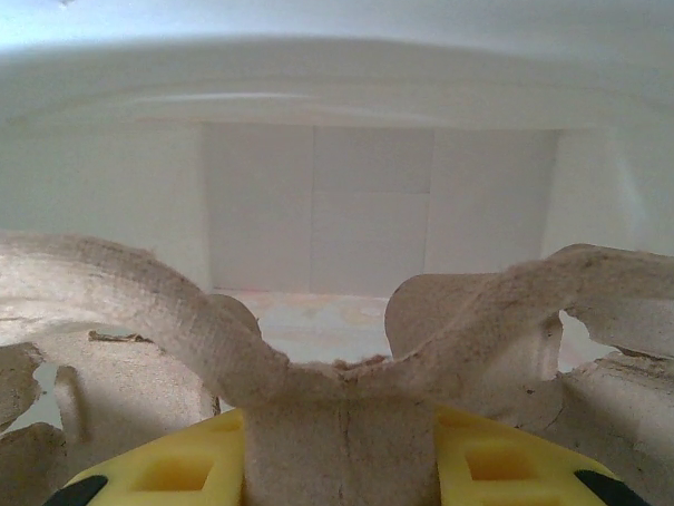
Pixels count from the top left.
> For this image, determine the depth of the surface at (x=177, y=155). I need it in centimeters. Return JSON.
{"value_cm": 27.3}
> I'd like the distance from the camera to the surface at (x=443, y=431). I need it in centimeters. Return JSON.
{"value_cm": 7.5}
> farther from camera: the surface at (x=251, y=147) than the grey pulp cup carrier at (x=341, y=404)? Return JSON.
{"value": true}
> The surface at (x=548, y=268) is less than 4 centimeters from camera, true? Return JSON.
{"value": false}
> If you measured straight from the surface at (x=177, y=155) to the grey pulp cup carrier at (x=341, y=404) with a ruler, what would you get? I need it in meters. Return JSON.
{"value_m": 0.245}
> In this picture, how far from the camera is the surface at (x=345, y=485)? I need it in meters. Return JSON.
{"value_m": 0.063}
